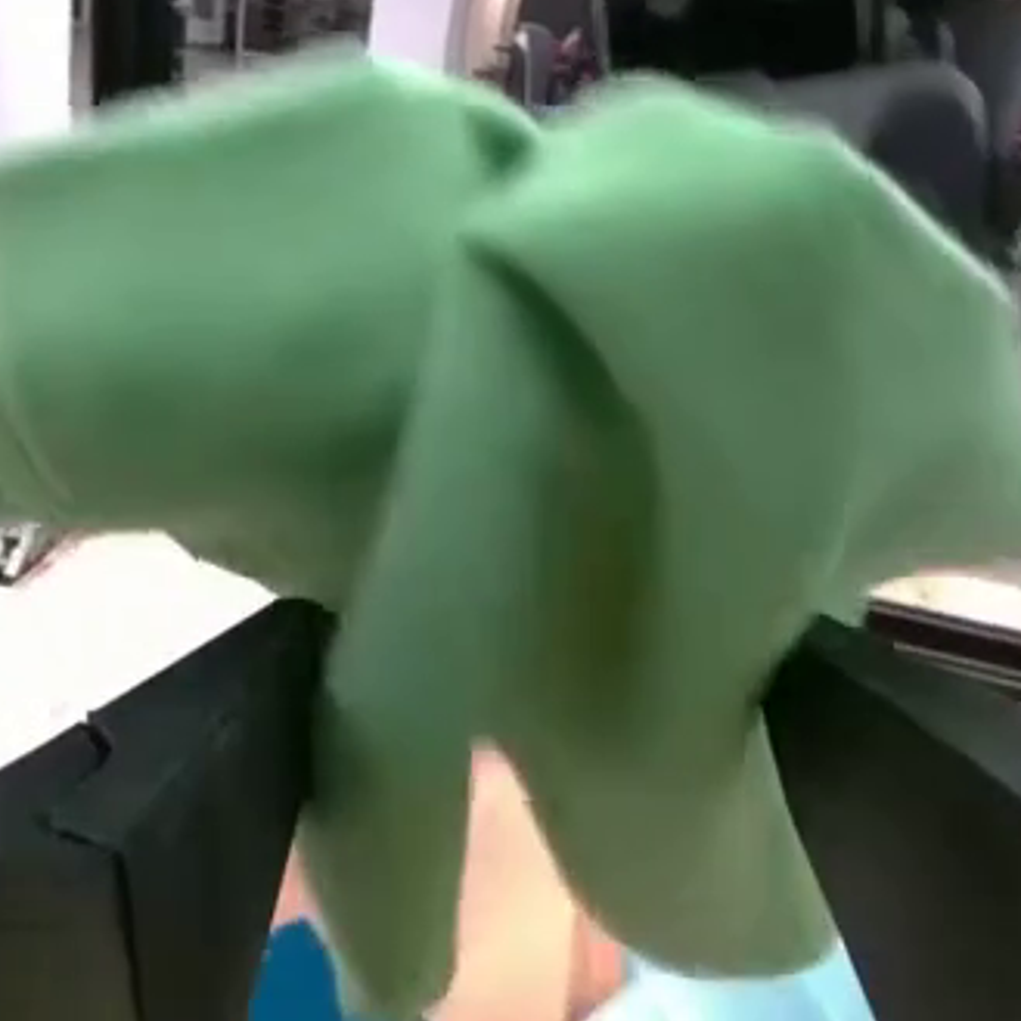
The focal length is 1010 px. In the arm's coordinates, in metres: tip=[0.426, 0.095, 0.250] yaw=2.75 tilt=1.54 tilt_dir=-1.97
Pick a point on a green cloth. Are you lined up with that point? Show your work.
Green cloth: at (560, 386)
Going straight down, the gripper lands at: (545, 641)
Offset right in the picture ≈ -0.006 m
Offset up in the picture ≈ -0.011 m (measured in the arm's xy plane; from this camera angle, the point appears above the landing spot)
Picture right, in the arm's axes = (cos(yaw), sin(yaw)) = (cos(2.75), sin(2.75)) = (-0.924, 0.382)
Picture up, in the arm's axes = (-sin(yaw), cos(yaw)) = (-0.382, -0.924)
Move = offset right × picture right + offset up × picture up = -0.006 × (-0.924, 0.382) + (-0.011) × (-0.382, -0.924) = (0.010, 0.008) m
Goal = tip + move = (0.426, 0.095) + (0.010, 0.008) = (0.436, 0.103) m
Length of the move = √(0.010² + 0.008²) = 0.013 m
Lined up (within 0.02 m)? 0.013 < 0.02, so yes
